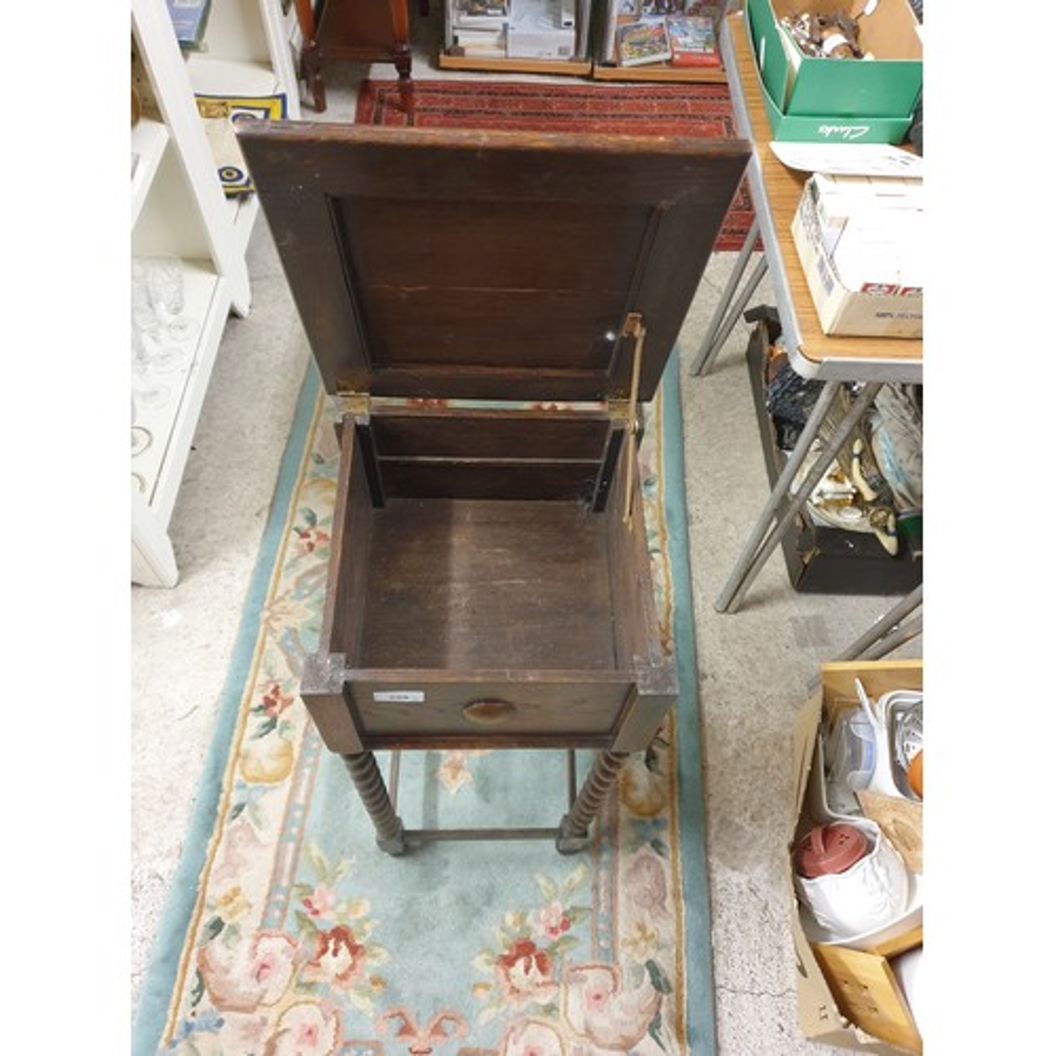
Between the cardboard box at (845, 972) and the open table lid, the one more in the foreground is the open table lid.
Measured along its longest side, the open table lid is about forty-two centimetres.
